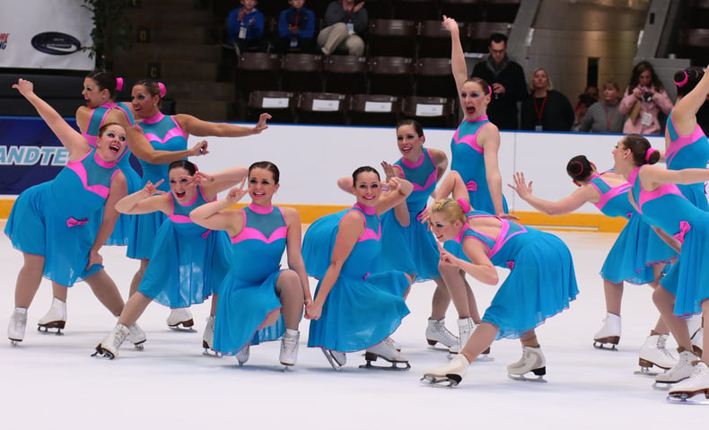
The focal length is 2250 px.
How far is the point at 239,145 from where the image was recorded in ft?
74.6

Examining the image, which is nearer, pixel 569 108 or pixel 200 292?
pixel 200 292

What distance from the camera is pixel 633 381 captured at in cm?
1070

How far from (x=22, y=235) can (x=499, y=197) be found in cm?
254

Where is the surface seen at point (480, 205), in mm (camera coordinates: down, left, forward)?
(-54, -689, 12312)

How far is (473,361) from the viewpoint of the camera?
36.5 ft

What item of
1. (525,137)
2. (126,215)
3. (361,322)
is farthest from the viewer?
(525,137)

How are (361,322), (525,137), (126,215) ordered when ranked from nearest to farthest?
1. (361,322)
2. (126,215)
3. (525,137)

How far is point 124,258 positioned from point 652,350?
8.25m

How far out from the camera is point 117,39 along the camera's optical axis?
86.7 feet

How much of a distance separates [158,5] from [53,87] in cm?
547

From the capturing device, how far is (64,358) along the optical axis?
11180 mm

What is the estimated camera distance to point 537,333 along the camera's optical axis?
1320cm

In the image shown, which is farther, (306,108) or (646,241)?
(306,108)

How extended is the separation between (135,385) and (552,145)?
42.3 feet

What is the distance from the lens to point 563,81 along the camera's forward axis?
28.9m

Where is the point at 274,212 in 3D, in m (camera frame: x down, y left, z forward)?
(-0.01, 0.39, 10.91)

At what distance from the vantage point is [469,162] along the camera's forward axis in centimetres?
1230

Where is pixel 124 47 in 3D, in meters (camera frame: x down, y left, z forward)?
(-1.99, 2.73, 26.70)

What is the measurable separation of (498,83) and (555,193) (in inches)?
52.0

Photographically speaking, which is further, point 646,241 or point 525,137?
point 525,137

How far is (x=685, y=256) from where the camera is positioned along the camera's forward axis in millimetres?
9969

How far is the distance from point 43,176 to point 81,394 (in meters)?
13.1
